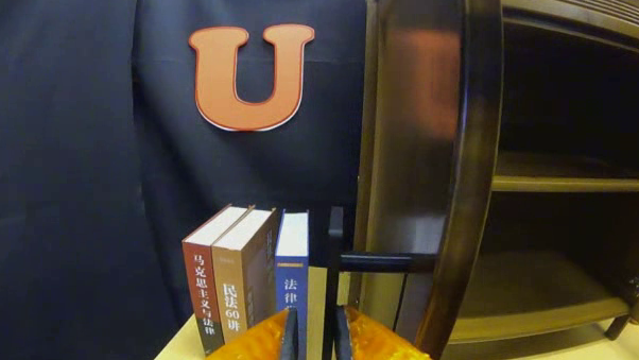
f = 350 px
### Tell me the distance from the camera to the surface at column 340, row 316.
13.0 cm

### depth of the surface at column 104, row 173
64.0 cm

### Is the surface at column 251, row 58 in excess of 37 cm from the lens? Answer yes or no.
yes

### Length of the straight line joining the surface at column 458, row 359 and the surface at column 340, row 316?
51.5 cm

